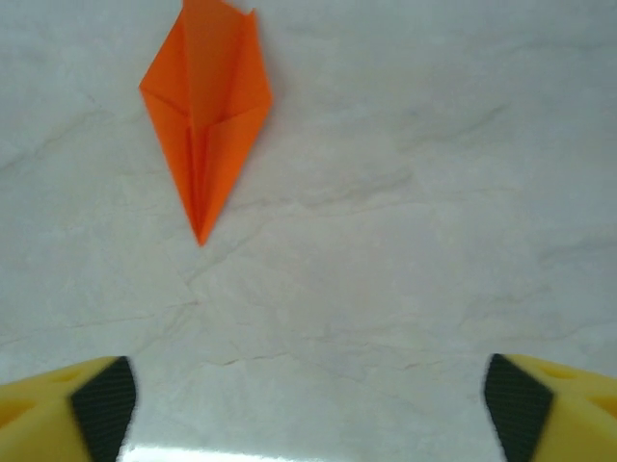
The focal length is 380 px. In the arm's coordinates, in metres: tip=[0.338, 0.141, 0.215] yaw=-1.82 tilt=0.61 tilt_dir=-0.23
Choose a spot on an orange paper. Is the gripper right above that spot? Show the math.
Orange paper: pixel (204, 87)
Where the gripper would land: (312, 317)
Error right in the image ≈ -0.081 m
Error up in the image ≈ 0.175 m
Image right, in the arm's axes = (cos(yaw), sin(yaw)) = (cos(-1.82), sin(-1.82)) = (-0.247, -0.969)
Image up, in the arm's axes = (-sin(yaw), cos(yaw)) = (0.969, -0.247)
Move = error right * image right + error up * image up = -0.081 * (-0.247, -0.969) + 0.175 * (0.969, -0.247) = (0.190, 0.035) m
Target = tip + move = (0.338, 0.141) + (0.190, 0.035) = (0.528, 0.176) m
Distance to move = sqrt(0.190^2 + 0.035^2) = 0.193 m
Lined up (within 0.02 m)? 0.193 >= 0.02, so no
